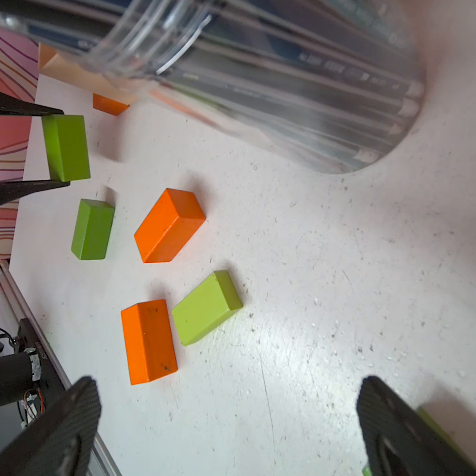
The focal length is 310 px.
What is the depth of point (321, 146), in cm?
14.0
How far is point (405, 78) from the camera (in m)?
0.14
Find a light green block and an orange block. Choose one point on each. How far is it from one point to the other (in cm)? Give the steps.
Light green block: at (211, 303), depth: about 22.7 cm
Orange block: at (175, 217), depth: about 23.9 cm
Offset across the image: about 6.6 cm
Depth offset = 23.9 - 22.7 = 1.2 cm
Straight-line distance = sqrt(offset across the image^2 + depth offset^2) = sqrt(6.6^2 + 1.2^2) = 6.7 cm
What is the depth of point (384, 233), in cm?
16.6
